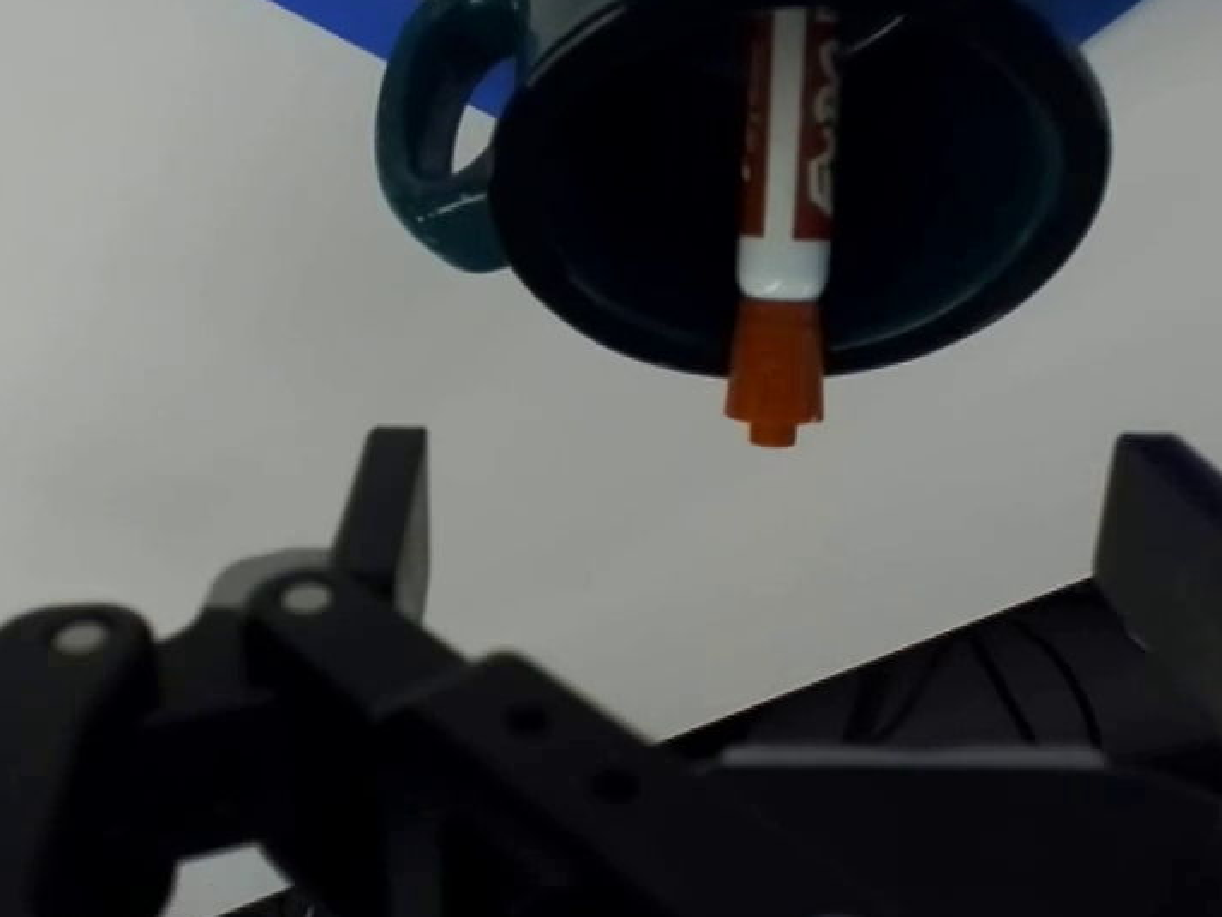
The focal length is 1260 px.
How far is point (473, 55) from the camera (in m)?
0.286
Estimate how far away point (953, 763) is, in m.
0.095
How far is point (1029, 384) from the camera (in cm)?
42.3
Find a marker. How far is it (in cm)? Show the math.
Pixel: (792, 107)
Edge pixels: (741, 224), (832, 230)
Span in pixels = sqrt((832 - 741)^2 + (230 - 224)^2) = 91 px
Physical span: about 1.7 cm
Depth = focal length * physical span / span in pixels = 1260 * 1.7 / 91 = 23.5 cm
